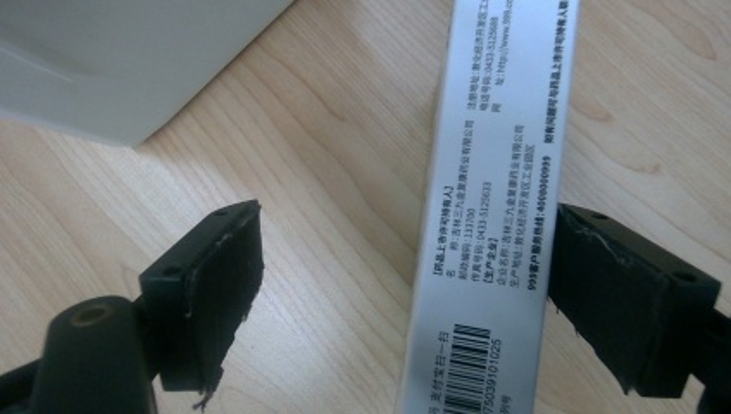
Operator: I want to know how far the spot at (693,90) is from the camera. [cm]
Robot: 18.3
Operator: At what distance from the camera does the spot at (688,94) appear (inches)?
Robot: 7.2
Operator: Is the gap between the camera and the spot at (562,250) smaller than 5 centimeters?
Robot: nope
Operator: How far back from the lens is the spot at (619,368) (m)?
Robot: 0.072
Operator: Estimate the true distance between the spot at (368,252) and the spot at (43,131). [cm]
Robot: 17.3
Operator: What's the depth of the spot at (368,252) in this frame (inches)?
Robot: 7.2
